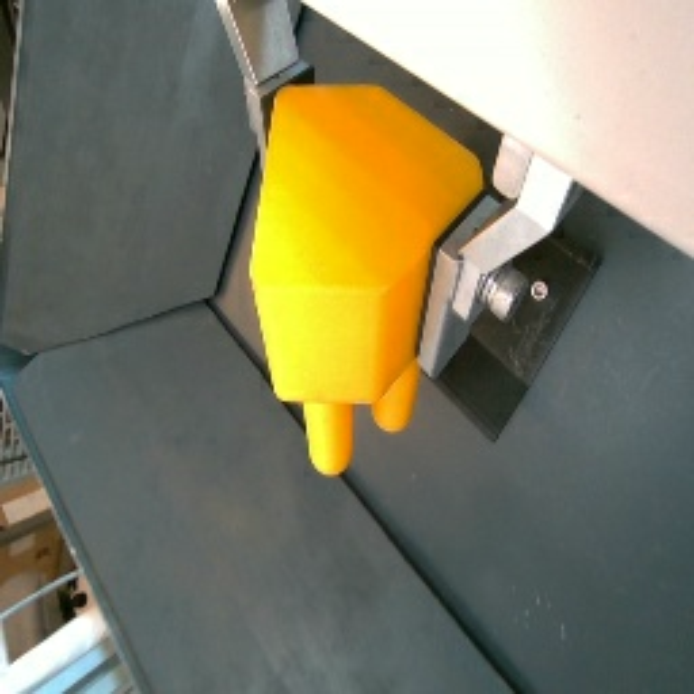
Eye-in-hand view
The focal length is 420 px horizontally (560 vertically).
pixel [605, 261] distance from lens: 26.3 cm
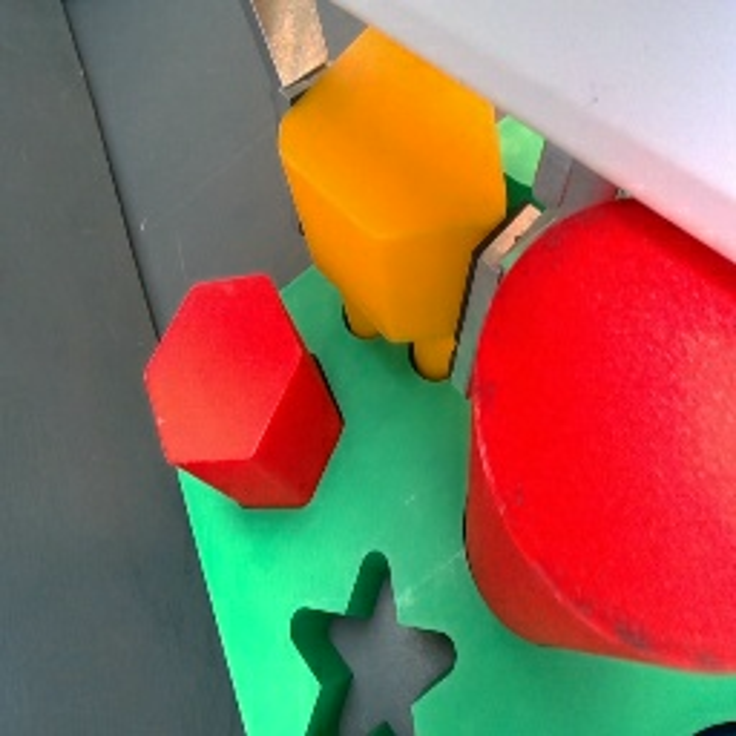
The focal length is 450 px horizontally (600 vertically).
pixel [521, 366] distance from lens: 6.8 cm
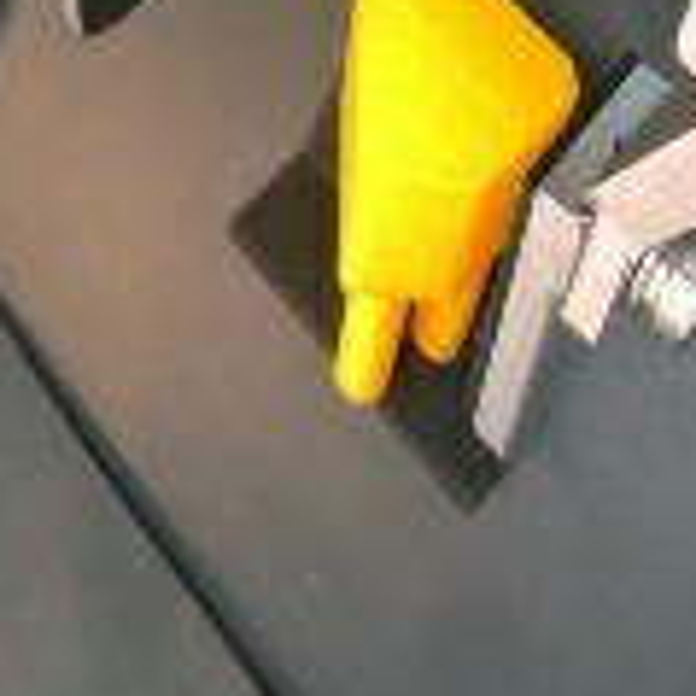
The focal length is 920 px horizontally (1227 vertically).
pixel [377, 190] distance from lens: 23.4 cm
